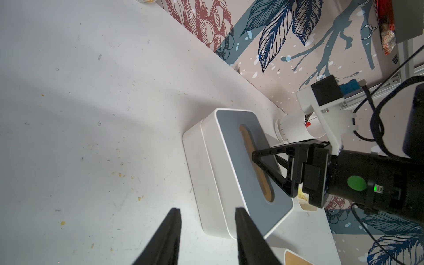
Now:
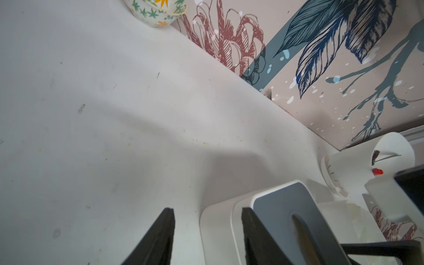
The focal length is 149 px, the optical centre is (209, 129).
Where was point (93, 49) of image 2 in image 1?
[100, 16]
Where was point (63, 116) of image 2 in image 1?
[89, 60]
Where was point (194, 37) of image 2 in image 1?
[175, 14]
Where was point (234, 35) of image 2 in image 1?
[208, 15]
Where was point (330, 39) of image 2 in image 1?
[281, 24]
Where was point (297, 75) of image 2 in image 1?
[259, 53]
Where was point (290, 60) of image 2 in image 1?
[253, 40]
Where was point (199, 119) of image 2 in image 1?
[180, 77]
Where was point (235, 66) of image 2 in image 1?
[210, 42]
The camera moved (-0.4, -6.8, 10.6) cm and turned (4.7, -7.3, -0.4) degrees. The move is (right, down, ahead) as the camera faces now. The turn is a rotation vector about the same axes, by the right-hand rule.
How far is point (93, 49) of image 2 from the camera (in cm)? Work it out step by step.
Match in image 1: (100, 16)
Lens distortion: small, but non-square pixels can throw off triangulation
Estimated depth ≈ 20.1 cm
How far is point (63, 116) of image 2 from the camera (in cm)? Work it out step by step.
Match in image 1: (89, 60)
Lens distortion: small, but non-square pixels can throw off triangulation
Estimated depth ≈ 15.2 cm
